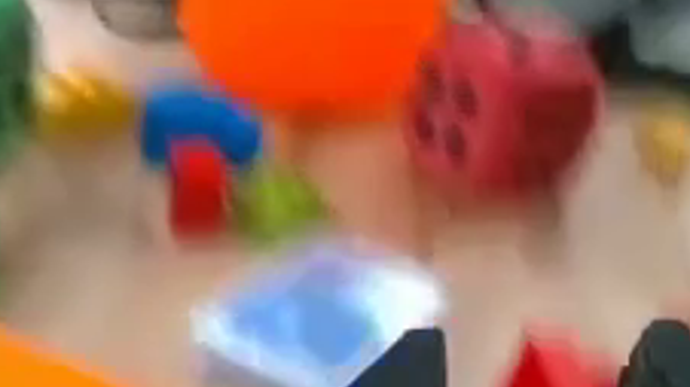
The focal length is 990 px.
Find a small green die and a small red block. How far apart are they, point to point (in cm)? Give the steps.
Small green die: pixel (273, 199), depth ≈ 44.5 cm
Small red block: pixel (199, 172), depth ≈ 42.8 cm
Gap across the image ≈ 3.1 cm
Depth gap = 44.5 − 42.8 = 1.7 cm
Total distance = √(gap across the image² + depth gap²) = √(3.1² + 1.7²) = 3.5 cm
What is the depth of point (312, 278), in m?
0.390
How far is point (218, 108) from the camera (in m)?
0.490
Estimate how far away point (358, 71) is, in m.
0.569
